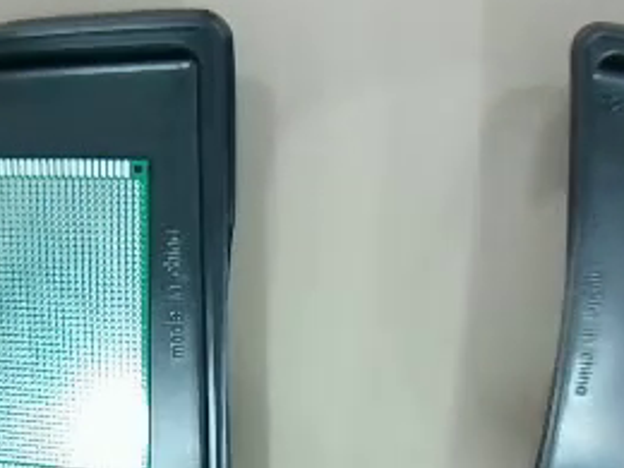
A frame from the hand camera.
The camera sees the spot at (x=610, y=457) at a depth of 28.8 centimetres.
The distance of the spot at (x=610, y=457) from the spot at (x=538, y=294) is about 6.6 centimetres.
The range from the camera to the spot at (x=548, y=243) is 27.8 centimetres.
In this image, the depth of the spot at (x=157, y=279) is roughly 28.2 centimetres.
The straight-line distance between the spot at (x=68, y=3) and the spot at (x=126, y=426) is 14.7 centimetres.
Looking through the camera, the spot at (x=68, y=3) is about 26.5 centimetres away.
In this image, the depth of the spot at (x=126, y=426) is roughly 29.4 centimetres.
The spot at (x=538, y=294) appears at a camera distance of 28.1 centimetres.
